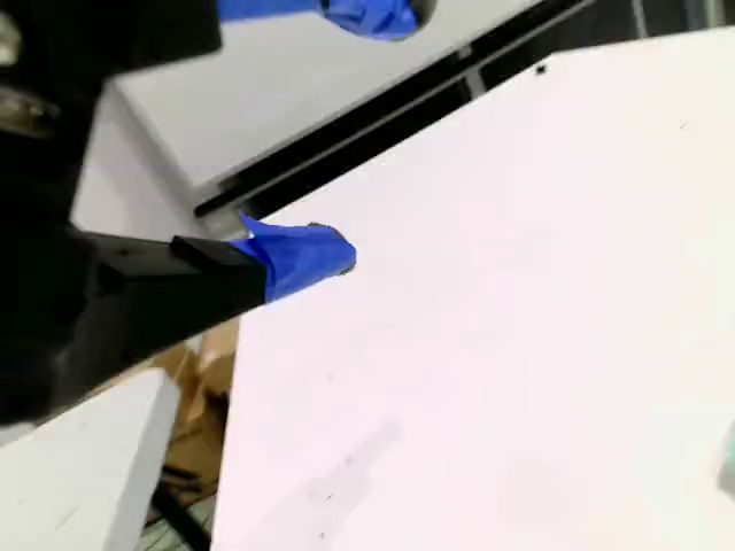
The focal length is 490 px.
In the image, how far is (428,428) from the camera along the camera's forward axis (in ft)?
0.771

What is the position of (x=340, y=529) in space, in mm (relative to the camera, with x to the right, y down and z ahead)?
(-23, 126, 218)

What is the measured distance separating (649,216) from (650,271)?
0.045m

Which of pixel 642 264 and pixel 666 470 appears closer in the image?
pixel 666 470

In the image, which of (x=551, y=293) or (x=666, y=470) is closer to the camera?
(x=666, y=470)

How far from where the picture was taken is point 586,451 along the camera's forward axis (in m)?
0.189

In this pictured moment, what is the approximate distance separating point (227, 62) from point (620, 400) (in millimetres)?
971

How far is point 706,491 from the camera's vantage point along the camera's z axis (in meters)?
0.160

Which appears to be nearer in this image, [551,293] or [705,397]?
[705,397]

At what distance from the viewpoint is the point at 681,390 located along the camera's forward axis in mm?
187

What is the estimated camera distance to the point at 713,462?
0.542 ft

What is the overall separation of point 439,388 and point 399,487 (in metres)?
0.053

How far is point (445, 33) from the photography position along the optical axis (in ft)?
3.270

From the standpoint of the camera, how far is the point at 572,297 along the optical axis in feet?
0.818

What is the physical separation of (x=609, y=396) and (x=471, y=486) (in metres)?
0.068

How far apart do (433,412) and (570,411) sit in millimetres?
66

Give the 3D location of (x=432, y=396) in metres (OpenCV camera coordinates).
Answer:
(0.020, 0.073, 0.248)

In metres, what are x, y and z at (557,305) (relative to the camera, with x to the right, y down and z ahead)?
(0.083, 0.022, 0.250)

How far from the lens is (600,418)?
7.69 inches

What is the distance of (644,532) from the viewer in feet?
0.530

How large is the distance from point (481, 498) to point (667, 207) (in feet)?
0.606
